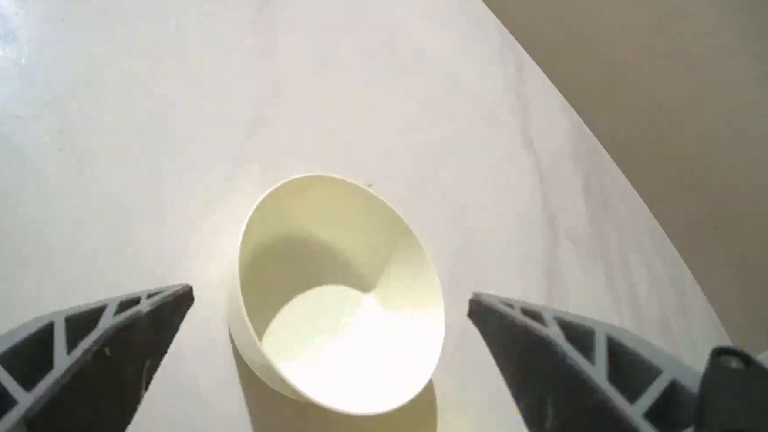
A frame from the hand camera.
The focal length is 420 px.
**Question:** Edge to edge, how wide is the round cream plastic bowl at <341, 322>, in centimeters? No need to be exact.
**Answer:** Around 11 centimeters across.

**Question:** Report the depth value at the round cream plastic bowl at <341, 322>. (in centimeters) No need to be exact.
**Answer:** Its depth is about 24 centimeters.

